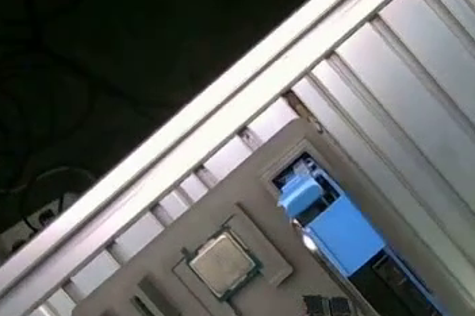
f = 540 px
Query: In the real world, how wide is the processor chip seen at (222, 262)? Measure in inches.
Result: 1.3
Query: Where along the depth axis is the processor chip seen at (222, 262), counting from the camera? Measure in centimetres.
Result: 34.6
